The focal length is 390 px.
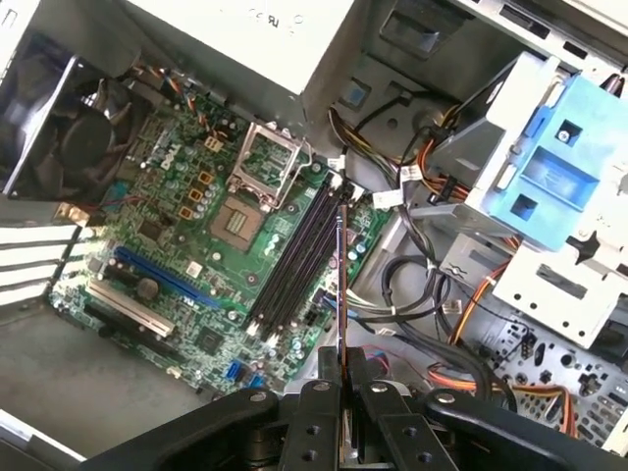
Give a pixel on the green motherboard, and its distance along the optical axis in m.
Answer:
[178,226], 0.360 m

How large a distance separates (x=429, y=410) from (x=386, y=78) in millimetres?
319

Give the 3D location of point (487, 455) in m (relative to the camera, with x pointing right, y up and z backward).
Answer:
(0.043, -0.053, -0.095)

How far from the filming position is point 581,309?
20.7 centimetres

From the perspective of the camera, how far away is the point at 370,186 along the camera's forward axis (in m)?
0.359

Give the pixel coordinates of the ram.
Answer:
[342, 285]

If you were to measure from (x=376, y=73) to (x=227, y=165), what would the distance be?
0.161m

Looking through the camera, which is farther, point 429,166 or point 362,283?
point 362,283

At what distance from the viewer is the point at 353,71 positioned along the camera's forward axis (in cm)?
34.8

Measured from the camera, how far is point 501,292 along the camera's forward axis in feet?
0.683

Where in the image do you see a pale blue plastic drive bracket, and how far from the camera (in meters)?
(564, 158), 0.194 meters

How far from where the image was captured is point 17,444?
21.3cm

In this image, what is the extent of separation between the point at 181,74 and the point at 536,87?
290mm

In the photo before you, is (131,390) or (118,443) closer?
(118,443)

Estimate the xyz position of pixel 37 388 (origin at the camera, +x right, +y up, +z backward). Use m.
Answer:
(-0.199, -0.107, -0.276)

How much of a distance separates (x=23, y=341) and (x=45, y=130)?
7.39 inches

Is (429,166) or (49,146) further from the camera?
(429,166)

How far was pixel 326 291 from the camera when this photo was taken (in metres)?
0.345

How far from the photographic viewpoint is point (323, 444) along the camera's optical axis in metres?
0.083

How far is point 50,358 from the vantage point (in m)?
0.310
